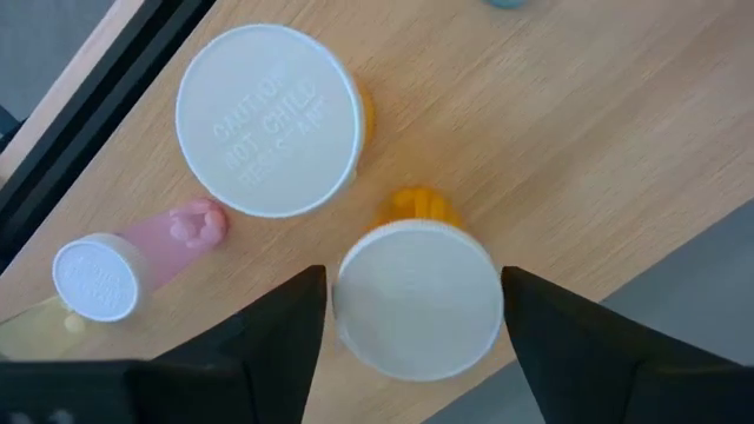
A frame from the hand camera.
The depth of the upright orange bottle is 98 millimeters.
